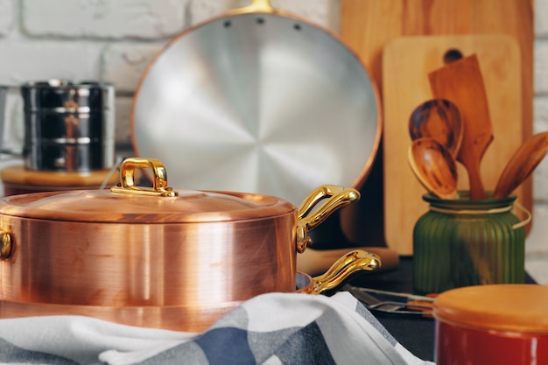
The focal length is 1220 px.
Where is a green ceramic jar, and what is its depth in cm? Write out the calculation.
Location: (467, 244)
Edges: (413, 255), (524, 233)
Apparent span = √((524 − 413)² + (255 − 233)²) = 113 px
True span ≈ 11.9 cm
Distance = focal length × true span / apparent span = 1220 × 11.9 / 113 = 128.5 cm
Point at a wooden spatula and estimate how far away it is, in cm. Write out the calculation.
Location: (472, 114)
Edges: (458, 59), (484, 198)
Apparent span = √((484 − 458)² + (198 − 59)²) = 141 px
True span ≈ 15.8 cm
Distance = focal length × true span / apparent span = 1220 × 15.8 / 141 = 136.7 cm
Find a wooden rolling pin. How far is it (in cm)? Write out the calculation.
Location: (331, 256)
Edges: (297, 261), (398, 256)
Apparent span = √((398 − 297)² + (261 − 256)²) = 101 px
True span ≈ 11.2 cm
Distance = focal length × true span / apparent span = 1220 × 11.2 / 101 = 135.3 cm
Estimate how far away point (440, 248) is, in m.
1.288
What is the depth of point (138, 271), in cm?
95.6
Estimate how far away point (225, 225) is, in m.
0.971
